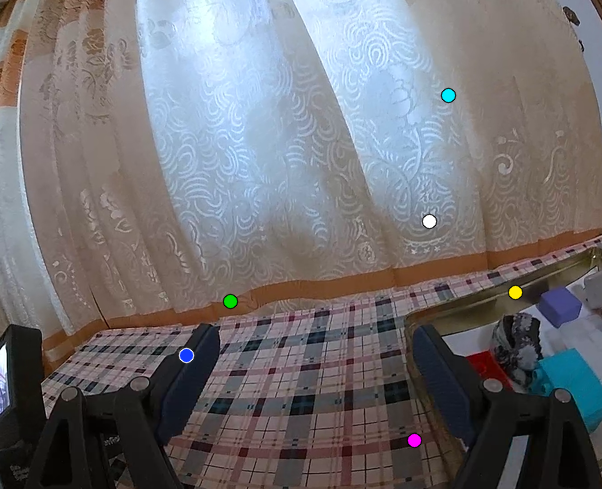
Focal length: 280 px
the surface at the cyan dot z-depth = 11 in
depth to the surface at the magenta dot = 6 in
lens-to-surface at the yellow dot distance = 9 in
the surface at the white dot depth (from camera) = 13 in
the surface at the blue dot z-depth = 3 in
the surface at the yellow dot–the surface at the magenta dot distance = 7 in
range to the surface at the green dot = 16 in
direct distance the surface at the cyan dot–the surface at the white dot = 7 in
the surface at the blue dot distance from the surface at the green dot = 14 in
